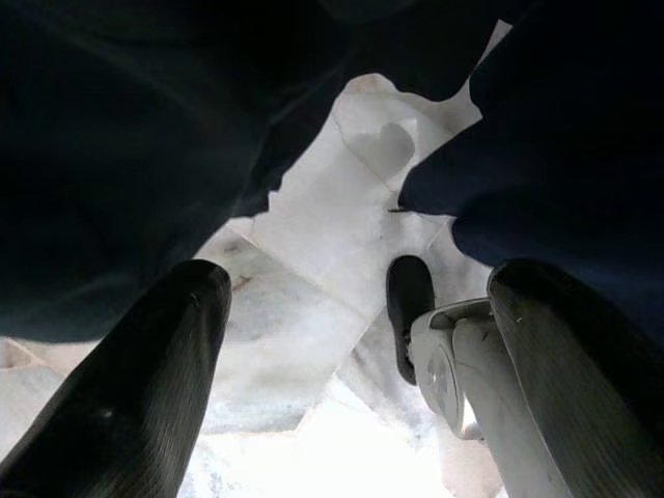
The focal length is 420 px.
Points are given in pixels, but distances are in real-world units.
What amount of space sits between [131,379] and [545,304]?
7.2 centimetres

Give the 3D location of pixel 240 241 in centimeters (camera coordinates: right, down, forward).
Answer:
(-14.0, -0.8, 63.6)

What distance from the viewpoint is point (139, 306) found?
72 mm

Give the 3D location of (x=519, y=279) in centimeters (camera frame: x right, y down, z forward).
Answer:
(4.0, 0.7, 8.9)

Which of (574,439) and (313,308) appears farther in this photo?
(313,308)

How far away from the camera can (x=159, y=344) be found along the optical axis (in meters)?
0.065

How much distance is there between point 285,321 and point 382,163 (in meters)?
0.277

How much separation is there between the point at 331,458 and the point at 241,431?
0.144 metres

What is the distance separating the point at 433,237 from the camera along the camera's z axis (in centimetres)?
62.7

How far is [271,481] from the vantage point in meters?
0.643

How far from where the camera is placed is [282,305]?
25.08 inches

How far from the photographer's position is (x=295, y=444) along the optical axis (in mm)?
642

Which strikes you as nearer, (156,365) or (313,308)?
(156,365)

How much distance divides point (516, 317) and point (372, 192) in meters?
0.549

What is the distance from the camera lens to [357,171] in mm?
630

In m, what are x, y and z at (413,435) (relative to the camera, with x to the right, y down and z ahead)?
(0.121, 0.284, 0.629)

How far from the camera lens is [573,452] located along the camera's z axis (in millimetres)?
70

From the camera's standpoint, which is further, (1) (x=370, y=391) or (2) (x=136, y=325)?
(1) (x=370, y=391)

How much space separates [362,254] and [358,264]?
15 mm

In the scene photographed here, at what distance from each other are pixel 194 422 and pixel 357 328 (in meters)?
0.566

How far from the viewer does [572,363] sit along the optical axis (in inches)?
2.72
